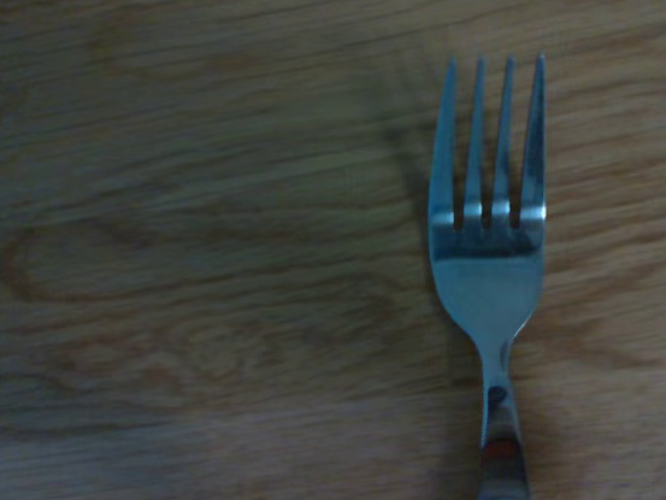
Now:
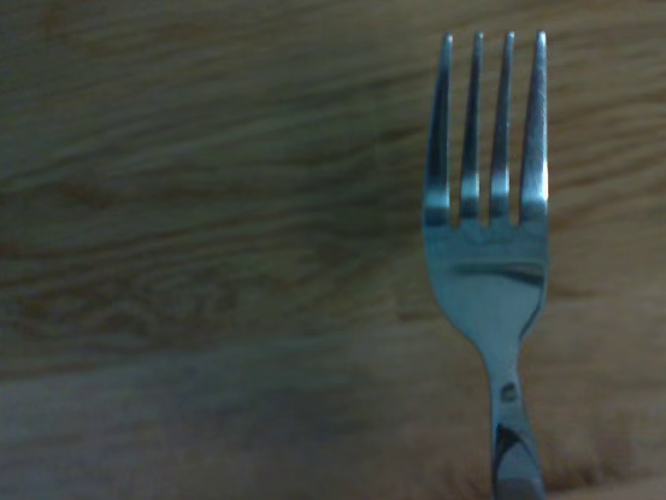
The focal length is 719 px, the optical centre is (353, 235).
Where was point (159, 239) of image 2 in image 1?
[201, 283]
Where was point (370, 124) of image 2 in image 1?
[427, 171]
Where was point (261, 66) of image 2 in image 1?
[316, 107]
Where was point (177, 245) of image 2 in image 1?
[220, 290]
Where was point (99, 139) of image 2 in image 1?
[142, 175]
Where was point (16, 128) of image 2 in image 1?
[54, 160]
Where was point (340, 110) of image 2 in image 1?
[397, 155]
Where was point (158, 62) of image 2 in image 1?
[208, 97]
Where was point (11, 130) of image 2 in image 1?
[49, 163]
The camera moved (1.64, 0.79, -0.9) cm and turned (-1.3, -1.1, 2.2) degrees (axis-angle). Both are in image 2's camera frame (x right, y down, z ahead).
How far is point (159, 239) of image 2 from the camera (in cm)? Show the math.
In image 1: (201, 283)
Lens distortion: small
Corrected for the turn = (201, 283) rotated by (1.3, 1.1, -2.2) degrees = (217, 272)
Parallax in x = 217 − 159 = 58 px
Pixels from centre = 217 − 353 = -136 px
Depth = (focal length × move right − pixels from centre × move ahead) ÷ parallax = (719 × 1.64 − (-136) × (-0.9)) ÷ 58 = (1179.16 − 122.4) ÷ 58 = 1056.76 ÷ 58 = 18.2 cm
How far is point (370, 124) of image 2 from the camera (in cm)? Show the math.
In image 1: (427, 171)
Lens distortion: small
Corrected for the turn = (427, 171) rotated by (1.3, 1.1, -2.2) degrees = (438, 151)
Parallax in x = 438 − 370 = 68 px
Pixels from centre = 438 − 353 = 85 px
Depth = (focal length × move right − pixels from centre × move ahead) ÷ parallax = (719 × 1.64 − 85 × (-0.9)) ÷ 68 = (1179.16 − (-76.5)) ÷ 68 = 1255.66 ÷ 68 = 18.5 cm
